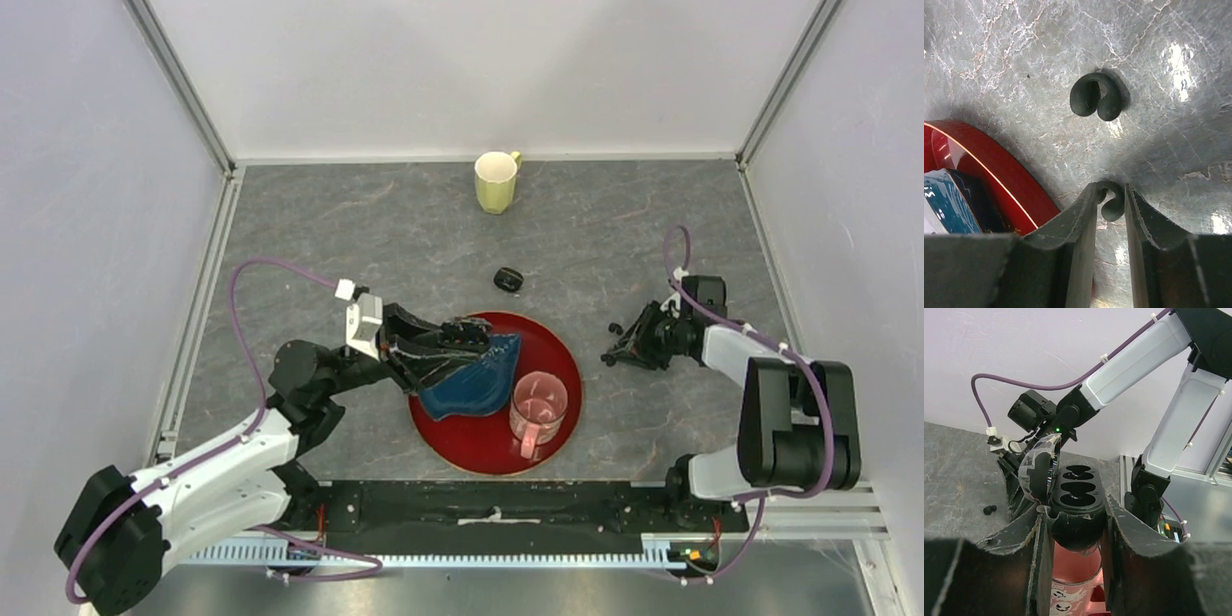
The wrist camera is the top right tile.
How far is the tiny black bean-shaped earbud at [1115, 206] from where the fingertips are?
1.3 centimeters

